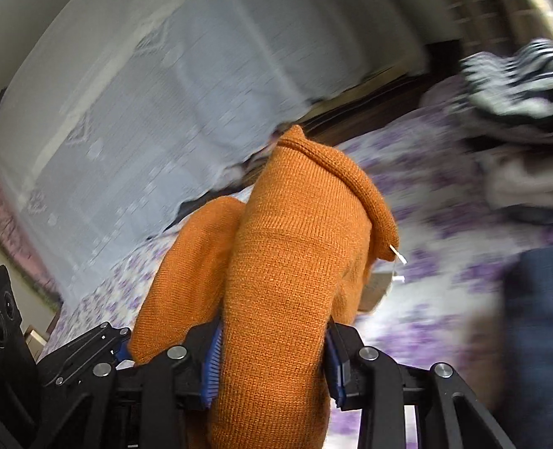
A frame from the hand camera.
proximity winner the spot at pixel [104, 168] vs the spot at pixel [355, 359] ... The spot at pixel [355, 359].
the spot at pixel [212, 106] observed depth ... 69.2 cm.
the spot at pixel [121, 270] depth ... 82.2 cm.
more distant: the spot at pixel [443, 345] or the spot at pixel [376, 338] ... The spot at pixel [376, 338].
